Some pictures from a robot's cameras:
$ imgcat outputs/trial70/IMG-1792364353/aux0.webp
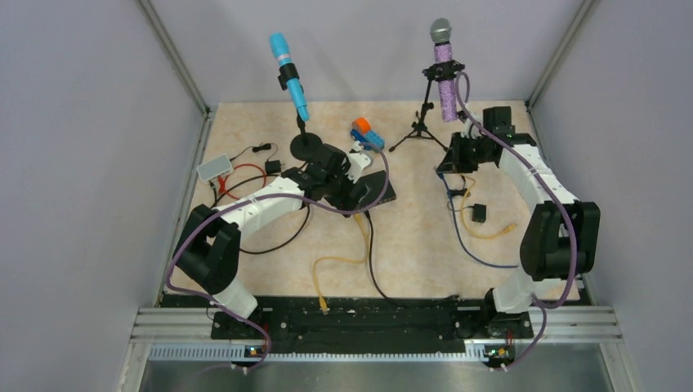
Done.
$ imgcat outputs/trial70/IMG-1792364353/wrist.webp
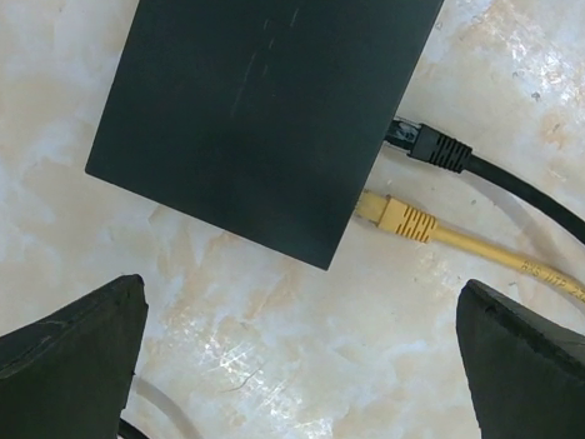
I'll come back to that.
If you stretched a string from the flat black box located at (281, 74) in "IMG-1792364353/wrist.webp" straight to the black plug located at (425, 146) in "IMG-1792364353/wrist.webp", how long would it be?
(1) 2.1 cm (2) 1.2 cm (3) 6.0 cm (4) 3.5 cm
3
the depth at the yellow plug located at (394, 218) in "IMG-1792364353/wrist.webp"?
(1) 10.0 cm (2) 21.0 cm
2
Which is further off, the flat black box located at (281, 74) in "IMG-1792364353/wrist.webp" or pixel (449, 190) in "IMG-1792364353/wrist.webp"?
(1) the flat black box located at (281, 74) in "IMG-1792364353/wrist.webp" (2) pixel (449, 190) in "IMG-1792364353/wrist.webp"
2
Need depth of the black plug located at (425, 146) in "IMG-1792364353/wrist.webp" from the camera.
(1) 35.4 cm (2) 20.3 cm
2
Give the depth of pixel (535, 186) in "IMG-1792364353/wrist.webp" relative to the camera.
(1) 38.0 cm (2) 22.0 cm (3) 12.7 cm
2
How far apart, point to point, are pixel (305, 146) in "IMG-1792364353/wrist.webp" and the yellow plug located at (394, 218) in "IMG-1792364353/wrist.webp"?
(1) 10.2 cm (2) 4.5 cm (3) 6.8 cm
2
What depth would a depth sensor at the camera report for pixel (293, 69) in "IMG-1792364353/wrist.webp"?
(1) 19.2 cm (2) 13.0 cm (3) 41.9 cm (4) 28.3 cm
1
